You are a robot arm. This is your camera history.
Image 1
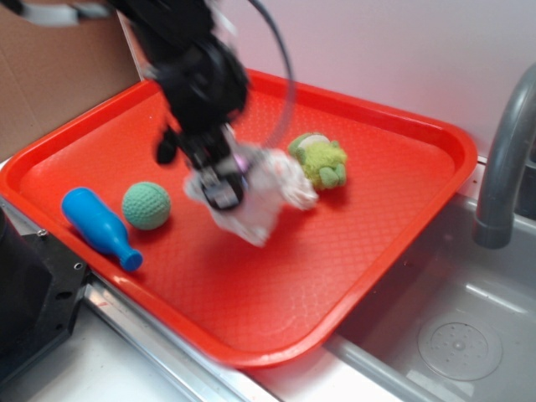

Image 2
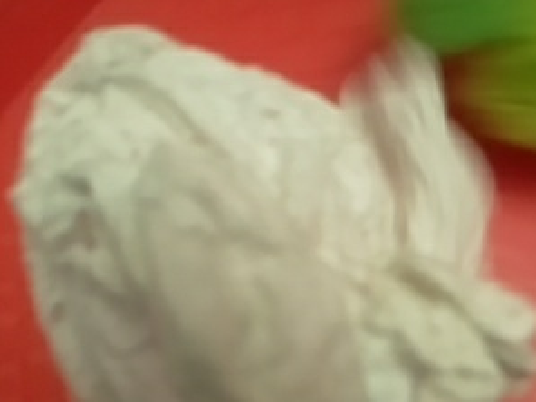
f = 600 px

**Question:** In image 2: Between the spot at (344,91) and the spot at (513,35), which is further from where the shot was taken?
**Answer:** The spot at (344,91)

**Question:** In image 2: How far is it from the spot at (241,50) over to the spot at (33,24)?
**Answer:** About 0.043 m

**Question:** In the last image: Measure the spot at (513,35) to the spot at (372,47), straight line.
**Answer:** About 0.034 m

